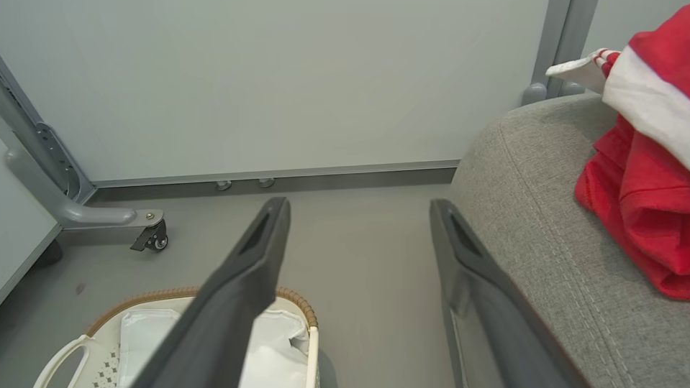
**Question:** Of the surface at (613, 305) and the surface at (185, 220), is the latter farther from the camera?
A) Yes B) No
**Answer:** A)

**Question:** The seat near (570, 280) or the surface at (57, 328), farther from camera?
A) the seat near (570, 280) B) the surface at (57, 328)
**Answer:** B)

**Question:** What's the depth to the surface at (9, 133)?
A) 1154 millimetres B) 602 millimetres C) 314 millimetres
**Answer:** B)

**Question:** Checking: how far is the surface at (647, 265) from my camera right now?
A) 196 millimetres B) 413 millimetres
**Answer:** A)

**Question:** Would you say the surface at (639, 192) is behind the surface at (188, 104), depth-wise, from the camera's view?
A) No B) Yes
**Answer:** A)

